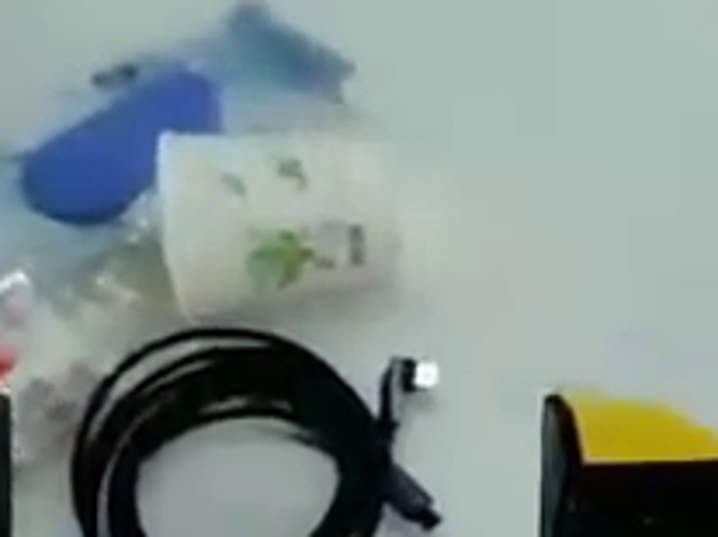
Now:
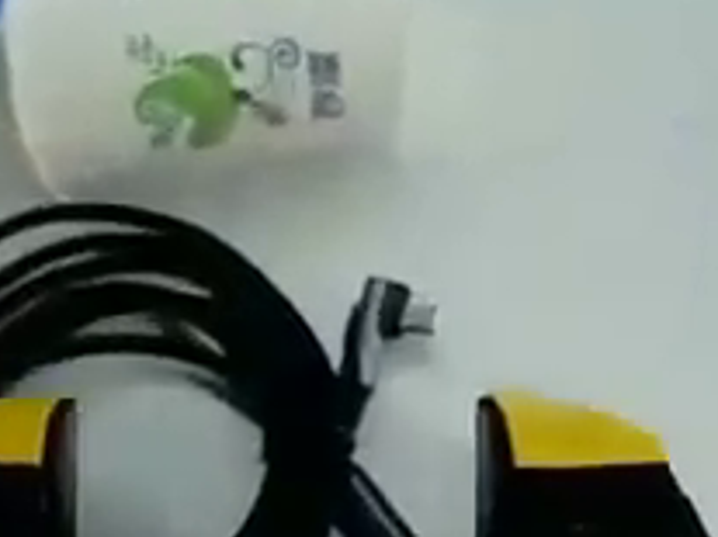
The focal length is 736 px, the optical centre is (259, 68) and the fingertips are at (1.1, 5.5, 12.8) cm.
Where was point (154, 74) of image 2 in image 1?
[256, 245]
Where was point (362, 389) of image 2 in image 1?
[393, 424]
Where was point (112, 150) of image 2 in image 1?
[229, 294]
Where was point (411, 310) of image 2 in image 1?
[419, 375]
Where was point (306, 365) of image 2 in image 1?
[357, 416]
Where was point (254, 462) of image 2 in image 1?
[330, 478]
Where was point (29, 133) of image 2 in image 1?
[179, 287]
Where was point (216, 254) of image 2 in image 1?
[292, 352]
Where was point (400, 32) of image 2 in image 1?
[400, 211]
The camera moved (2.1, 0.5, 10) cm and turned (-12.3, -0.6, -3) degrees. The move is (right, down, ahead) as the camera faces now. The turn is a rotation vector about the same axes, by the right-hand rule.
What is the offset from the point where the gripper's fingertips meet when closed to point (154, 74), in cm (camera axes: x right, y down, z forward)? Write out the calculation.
Match in image 1: (256, 245)
Lens distortion: small
With the camera's turn undone = (256, 245) rotated by (12.3, 0.6, 3) degrees = (259, 84)
Disparity in x = 259 − 154 = 105 px
Pixels from centre = 259 − 259 = 0 px
Depth = (focal length × move right − pixels from centre × move ahead) / disparity = (736 × 2.1 − 0 × 10) / 105 = (1545.6 − 0) / 105 = 1545.6 / 105 = 14.7 cm
Right of the camera = (x − centre x) × depth / focal length = (154 − 259) × 14.7 / 736 = -2.1 cm
Down from the camera = (y − centre y) × depth / focal length = (74 − 68) × 14.7 / 736 = 0.1 cm
From the fingertips = (right, down, depth) − fingertips = (-2.1, 0.1, 14.7) − (1.1, 5.5, 12.8) = (-3.2, -5.4, 1.9) cm
Between the fingers? no
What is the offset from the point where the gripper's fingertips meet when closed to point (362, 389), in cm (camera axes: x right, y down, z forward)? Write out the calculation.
Match in image 1: (393, 424)
Lens distortion: too large to triangulate
Estimated depth ≈ 13.3 cm
Right of the camera ≈ 2.0 cm
Down from the camera ≈ 6.3 cm
From the fingertips = (right, down, depth) − fingertips = (2.0, 6.3, 13.3) − (1.1, 5.5, 12.8) = (0.9, 0.8, 0.5) cm
Between the fingers? maybe
